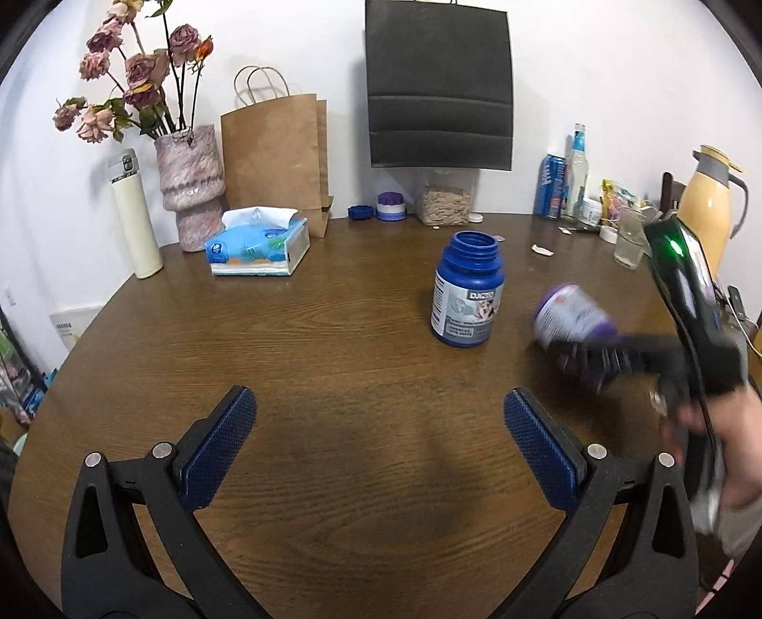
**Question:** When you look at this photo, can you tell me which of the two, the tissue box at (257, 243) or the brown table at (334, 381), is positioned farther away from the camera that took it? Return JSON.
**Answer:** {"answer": "tissue box"}

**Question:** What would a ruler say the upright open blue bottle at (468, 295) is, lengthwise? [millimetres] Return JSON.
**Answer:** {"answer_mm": 109}

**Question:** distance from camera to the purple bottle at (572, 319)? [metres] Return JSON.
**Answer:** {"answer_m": 0.226}

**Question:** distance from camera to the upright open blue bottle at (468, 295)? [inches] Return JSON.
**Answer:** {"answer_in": 9.4}

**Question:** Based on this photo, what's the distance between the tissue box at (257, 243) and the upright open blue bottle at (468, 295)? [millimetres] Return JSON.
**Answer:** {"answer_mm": 281}

